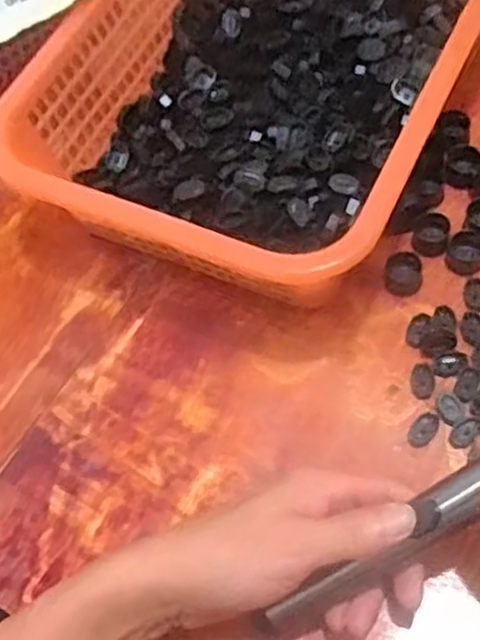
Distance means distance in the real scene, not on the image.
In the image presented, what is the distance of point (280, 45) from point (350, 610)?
401mm

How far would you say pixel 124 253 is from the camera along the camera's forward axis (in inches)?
21.08

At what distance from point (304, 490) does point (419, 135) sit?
0.733ft

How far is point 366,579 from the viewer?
0.355 metres

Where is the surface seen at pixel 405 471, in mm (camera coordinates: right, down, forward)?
(98, 90, 421)

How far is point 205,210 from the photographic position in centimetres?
50.2

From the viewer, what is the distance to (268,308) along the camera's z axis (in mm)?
491

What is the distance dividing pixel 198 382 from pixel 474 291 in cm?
18.9

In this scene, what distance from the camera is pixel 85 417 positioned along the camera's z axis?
478 mm

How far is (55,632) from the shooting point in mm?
333

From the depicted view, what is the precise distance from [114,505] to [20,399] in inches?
3.87

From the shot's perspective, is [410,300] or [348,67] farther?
[348,67]

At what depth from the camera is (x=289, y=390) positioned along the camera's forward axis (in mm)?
465

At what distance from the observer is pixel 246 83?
22.22 inches

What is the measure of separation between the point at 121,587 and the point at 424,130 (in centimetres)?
30.4

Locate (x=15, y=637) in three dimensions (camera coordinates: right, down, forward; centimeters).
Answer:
(-10.2, 14.5, 33.3)

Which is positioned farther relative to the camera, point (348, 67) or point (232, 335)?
point (348, 67)

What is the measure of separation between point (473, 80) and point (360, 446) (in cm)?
30.4

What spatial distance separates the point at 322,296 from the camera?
0.489m

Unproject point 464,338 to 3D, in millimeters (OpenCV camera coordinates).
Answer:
(142, 12, 453)

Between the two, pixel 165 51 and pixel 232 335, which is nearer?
pixel 232 335
